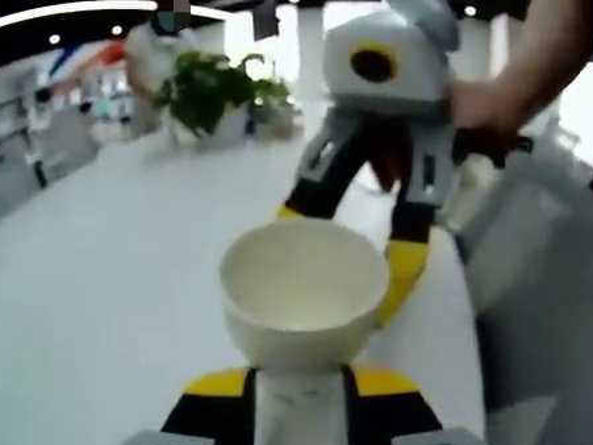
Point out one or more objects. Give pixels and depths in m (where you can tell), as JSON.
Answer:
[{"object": "potted plant", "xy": [220, 84], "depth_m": 0.666}, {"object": "grey mesh chair", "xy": [580, 360]}, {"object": "white paper cup", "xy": [304, 295], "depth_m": 0.134}, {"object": "white table", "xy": [66, 308], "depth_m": 0.250}]

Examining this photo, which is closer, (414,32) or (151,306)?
(414,32)

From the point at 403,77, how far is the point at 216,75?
0.666 m

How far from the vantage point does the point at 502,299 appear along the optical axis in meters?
0.245

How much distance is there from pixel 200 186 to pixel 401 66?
18.86 inches

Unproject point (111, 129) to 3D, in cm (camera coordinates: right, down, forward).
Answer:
(-179.9, -96.1, 220.7)

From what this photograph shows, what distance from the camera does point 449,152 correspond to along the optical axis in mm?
157

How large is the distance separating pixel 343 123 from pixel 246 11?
238.88 inches

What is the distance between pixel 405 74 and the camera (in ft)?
0.450

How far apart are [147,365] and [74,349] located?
4.01 inches

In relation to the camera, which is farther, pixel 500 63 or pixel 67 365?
pixel 500 63

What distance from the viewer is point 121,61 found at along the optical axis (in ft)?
12.907

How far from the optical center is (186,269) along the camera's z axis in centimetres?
31.5

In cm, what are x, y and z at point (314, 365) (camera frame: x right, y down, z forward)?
(0.8, 5.6, 10.1)

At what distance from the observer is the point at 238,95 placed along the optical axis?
0.714 metres

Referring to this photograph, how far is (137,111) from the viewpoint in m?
1.280

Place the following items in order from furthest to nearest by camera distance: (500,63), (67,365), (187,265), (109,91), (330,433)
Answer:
(109,91), (500,63), (187,265), (67,365), (330,433)

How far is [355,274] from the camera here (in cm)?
13.0
